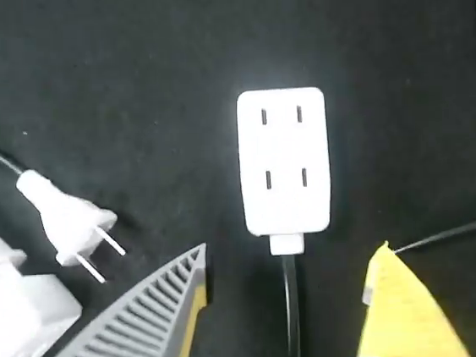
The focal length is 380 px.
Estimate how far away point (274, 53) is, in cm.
15.1
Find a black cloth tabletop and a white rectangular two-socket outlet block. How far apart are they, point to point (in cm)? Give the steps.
Black cloth tabletop: at (408, 66), depth ≈ 14.9 cm
White rectangular two-socket outlet block: at (283, 162), depth ≈ 13.0 cm
Offset in the image plane ≈ 6.4 cm
Depth offset = 14.9 − 13.0 = 1.9 cm
Distance = √(offset in the image plane² + depth offset²) = √(6.4² + 1.9²) = 6.7 cm
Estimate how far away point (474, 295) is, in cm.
14.0
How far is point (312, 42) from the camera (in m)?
0.151
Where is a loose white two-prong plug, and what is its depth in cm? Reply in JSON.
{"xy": [68, 225], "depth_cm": 13.5}
